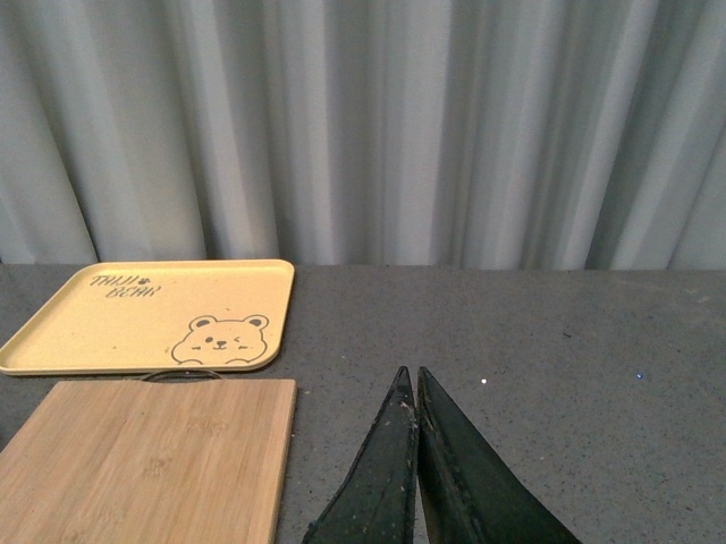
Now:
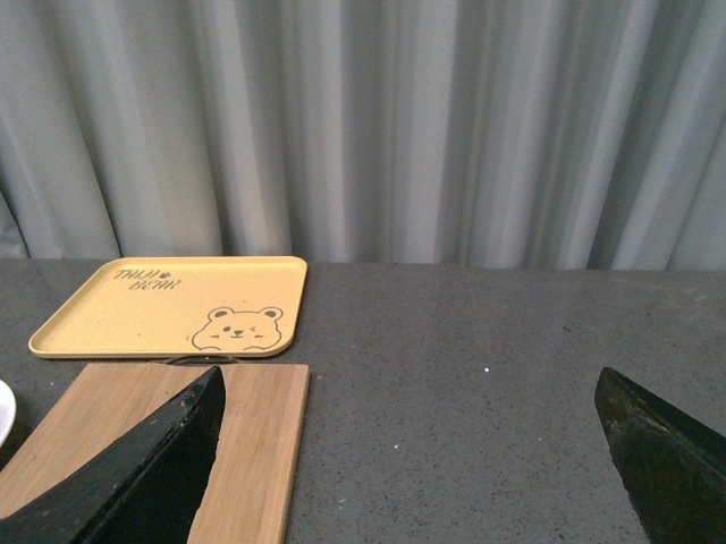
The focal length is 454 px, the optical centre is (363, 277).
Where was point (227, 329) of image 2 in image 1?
[209, 340]
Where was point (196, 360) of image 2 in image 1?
[176, 376]
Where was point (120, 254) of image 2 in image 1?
[98, 258]
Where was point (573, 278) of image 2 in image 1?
[572, 279]
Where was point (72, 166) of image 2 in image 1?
[41, 166]
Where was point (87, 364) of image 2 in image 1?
[58, 381]
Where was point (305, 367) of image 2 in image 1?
[292, 382]
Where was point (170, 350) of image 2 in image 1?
[148, 365]
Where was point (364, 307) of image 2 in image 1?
[355, 314]
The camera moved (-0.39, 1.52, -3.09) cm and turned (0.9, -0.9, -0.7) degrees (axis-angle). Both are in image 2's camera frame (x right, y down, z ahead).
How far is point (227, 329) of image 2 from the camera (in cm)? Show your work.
Match in image 1: (209, 340)
Lens distortion: small
Without the rotation = (209, 340) rotated by (-0.9, 0.9, 0.7) degrees = (216, 345)
Disparity in y = 345 - 329 = 16 px
Pixels from centre = 345 - 277 = 68 px
Depth = (focal length * move down - pixels from centre * move ahead) / disparity = (454 * 1.52 - 68 * (-3.09)) / 16 = (690.08 - (-210.12)) / 16 = 900.2 / 16 = 56.3 cm
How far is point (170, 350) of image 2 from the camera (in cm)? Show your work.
Match in image 1: (148, 365)
Lens distortion: small
Without the rotation = (148, 365) rotated by (-0.9, 0.9, 0.7) degrees = (155, 369)
Disparity in y = 369 - 350 = 19 px
Pixels from centre = 369 - 277 = 92 px
Depth = (focal length * move down - pixels from centre * move ahead) / disparity = (454 * 1.52 - 92 * (-3.09)) / 19 = (690.08 - (-284.28)) / 19 = 974.36 / 19 = 51.3 cm
